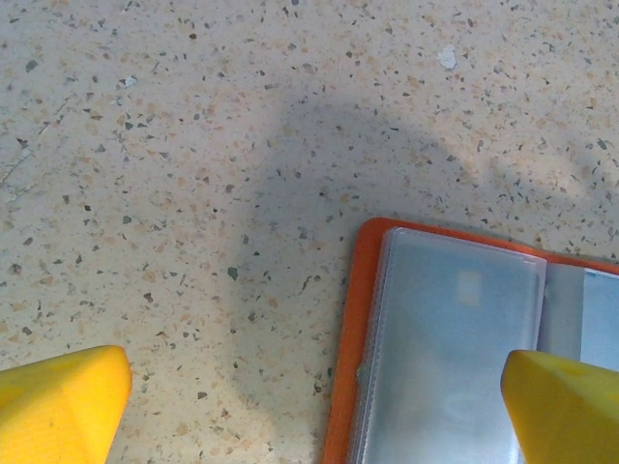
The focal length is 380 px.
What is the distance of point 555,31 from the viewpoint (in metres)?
0.16

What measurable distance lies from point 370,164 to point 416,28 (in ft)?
0.20

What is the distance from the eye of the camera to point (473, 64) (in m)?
0.15

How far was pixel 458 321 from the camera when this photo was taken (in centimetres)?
11.9

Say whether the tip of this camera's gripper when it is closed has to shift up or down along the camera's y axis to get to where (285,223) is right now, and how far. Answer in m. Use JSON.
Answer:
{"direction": "up", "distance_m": 0.037}

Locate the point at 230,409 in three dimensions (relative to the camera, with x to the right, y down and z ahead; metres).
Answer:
(-0.025, 0.057, 0.121)

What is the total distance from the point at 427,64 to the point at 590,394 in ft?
0.41

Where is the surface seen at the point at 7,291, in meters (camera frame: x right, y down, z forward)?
(-0.094, 0.019, 0.116)

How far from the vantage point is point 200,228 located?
126 mm

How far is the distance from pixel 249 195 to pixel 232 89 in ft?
0.13

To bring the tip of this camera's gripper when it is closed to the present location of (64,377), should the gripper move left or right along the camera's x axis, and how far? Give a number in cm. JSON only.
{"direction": "left", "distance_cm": 4.9}

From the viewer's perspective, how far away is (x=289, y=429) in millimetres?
122

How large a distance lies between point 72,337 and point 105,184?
0.05 meters

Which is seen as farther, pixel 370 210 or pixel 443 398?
pixel 370 210

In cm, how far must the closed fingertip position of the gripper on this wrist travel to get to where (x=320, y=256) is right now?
4.6

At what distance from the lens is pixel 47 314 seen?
0.12 meters

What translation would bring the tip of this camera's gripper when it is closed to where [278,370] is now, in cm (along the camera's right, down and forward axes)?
(-1.2, 1.2, 3.1)

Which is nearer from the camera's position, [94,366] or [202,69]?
[94,366]

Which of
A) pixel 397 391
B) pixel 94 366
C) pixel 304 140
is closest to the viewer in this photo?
pixel 94 366

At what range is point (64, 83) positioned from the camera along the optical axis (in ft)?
0.41

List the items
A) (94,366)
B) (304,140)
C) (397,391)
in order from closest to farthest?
1. (94,366)
2. (397,391)
3. (304,140)

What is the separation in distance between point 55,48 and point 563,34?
19.7cm

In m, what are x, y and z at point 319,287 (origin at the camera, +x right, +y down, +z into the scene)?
(0.004, 0.019, 0.130)

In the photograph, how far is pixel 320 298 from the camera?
12.9cm

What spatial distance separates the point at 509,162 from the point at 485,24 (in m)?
0.06

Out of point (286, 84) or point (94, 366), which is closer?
point (94, 366)

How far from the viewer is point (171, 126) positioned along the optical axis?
0.425ft
